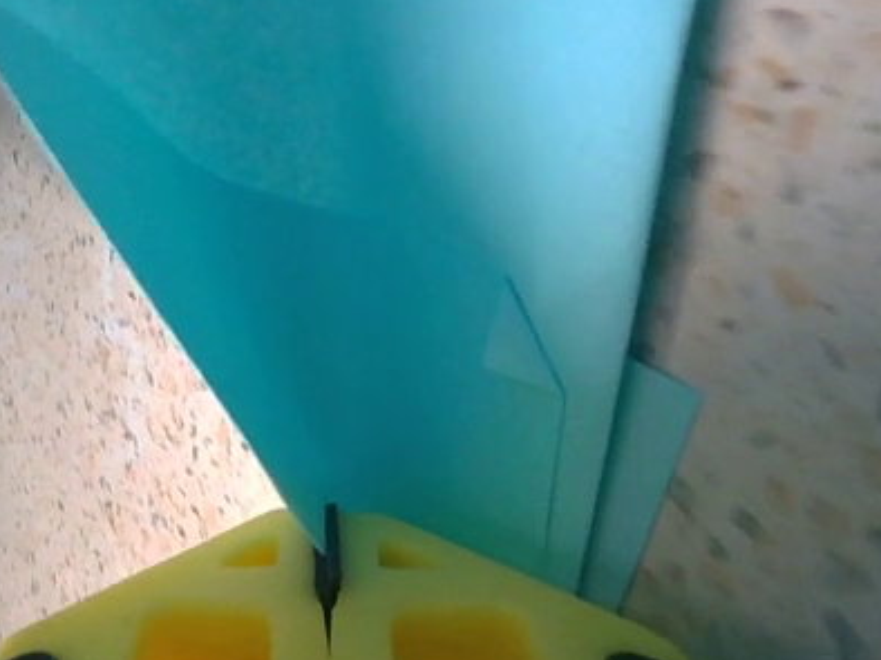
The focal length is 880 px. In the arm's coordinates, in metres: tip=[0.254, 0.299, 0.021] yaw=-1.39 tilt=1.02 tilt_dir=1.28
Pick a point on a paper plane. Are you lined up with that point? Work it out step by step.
Paper plane: at (338, 25)
Spot straight below the gripper: (434, 529)
Error right in the picture ≈ -0.001 m
Error up in the picture ≈ 0.057 m
Picture right, in the arm's axes = (cos(yaw), sin(yaw)) = (cos(-1.39), sin(-1.39)) = (0.180, -0.984)
Picture up, in the arm's axes = (-sin(yaw), cos(yaw)) = (0.984, 0.180)
Move = error right * picture right + error up * picture up = -0.001 * (0.180, -0.984) + 0.057 * (0.984, 0.180) = (0.056, 0.011) m
Target = tip + move = (0.254, 0.299) + (0.056, 0.011) = (0.310, 0.310) m
Distance to move = sqrt(0.056^2 + 0.011^2) = 0.057 m
Lined up (within 0.02 m)? 0.057 >= 0.02, so no
